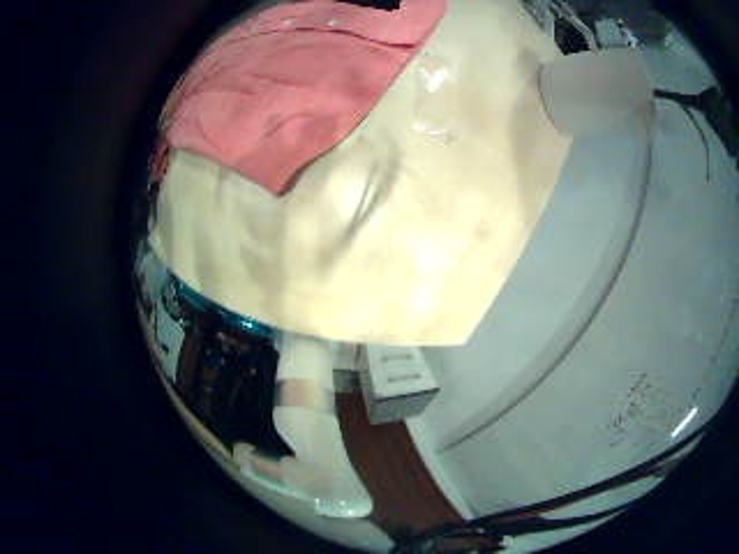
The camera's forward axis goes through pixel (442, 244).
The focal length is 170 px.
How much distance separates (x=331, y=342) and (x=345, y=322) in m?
0.077

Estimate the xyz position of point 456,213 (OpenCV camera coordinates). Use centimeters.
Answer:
(1.9, -4.5, 25.2)

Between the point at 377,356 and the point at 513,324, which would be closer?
the point at 513,324

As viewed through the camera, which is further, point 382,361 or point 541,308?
point 382,361

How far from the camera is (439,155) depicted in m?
0.209

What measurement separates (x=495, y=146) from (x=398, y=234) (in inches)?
7.70

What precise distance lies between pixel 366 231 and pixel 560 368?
2.751ft

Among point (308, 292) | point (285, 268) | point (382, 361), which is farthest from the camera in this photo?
point (382, 361)

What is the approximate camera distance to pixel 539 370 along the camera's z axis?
1.928 ft

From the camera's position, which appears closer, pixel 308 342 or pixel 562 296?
pixel 308 342

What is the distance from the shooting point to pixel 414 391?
0.799 meters

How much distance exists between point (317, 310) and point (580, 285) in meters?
0.828

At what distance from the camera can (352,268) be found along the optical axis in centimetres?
21.3

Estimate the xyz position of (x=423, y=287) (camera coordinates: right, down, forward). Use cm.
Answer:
(-3.2, 7.1, 27.7)

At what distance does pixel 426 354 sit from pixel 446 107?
1.417 m

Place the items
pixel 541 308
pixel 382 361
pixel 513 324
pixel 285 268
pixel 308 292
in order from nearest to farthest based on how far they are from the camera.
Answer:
pixel 285 268
pixel 308 292
pixel 541 308
pixel 513 324
pixel 382 361

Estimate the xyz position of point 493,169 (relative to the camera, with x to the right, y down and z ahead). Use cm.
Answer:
(7.7, -11.6, 25.2)

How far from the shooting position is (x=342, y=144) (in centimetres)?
15.6

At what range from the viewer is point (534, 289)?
0.724m

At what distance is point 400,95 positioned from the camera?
15.9cm

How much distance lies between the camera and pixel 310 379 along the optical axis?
0.156 metres

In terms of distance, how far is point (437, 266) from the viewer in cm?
27.4

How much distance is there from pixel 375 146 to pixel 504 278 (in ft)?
1.126
